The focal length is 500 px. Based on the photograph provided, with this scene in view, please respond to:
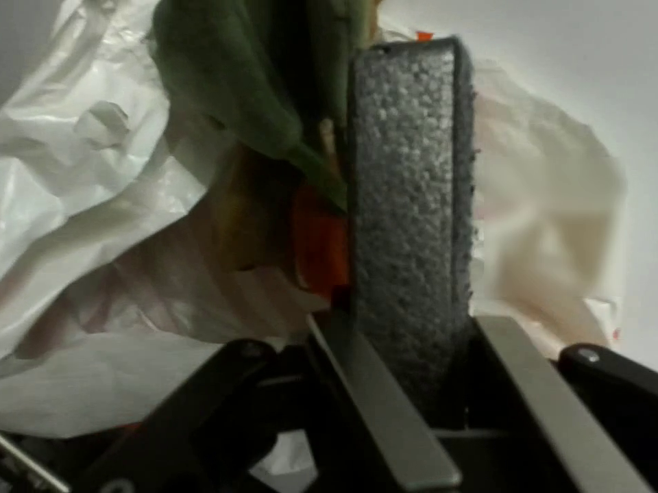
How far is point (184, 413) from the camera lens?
9.2 centimetres

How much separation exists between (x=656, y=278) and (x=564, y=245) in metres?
0.058

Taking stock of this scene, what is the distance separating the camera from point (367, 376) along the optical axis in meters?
0.096

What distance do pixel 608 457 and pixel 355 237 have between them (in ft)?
0.206

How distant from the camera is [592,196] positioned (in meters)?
0.266

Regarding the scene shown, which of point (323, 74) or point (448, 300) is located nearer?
point (448, 300)

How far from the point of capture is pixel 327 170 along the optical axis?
21.2 centimetres

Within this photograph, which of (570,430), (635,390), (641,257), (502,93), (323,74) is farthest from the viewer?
(641,257)

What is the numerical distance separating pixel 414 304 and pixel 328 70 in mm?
120

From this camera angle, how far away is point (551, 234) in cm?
27.4

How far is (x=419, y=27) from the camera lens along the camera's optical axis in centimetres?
25.6

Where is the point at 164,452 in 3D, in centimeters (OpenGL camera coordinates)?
(-2.7, -3.4, -8.2)

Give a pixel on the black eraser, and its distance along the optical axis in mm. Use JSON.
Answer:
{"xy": [407, 172], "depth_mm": 115}

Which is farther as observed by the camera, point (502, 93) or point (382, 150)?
point (502, 93)

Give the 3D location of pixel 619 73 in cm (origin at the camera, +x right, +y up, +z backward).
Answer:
(13.2, 7.9, -23.9)

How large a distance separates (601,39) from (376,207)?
0.598 feet

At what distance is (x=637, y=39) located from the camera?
23.0 centimetres

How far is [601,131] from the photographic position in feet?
0.835
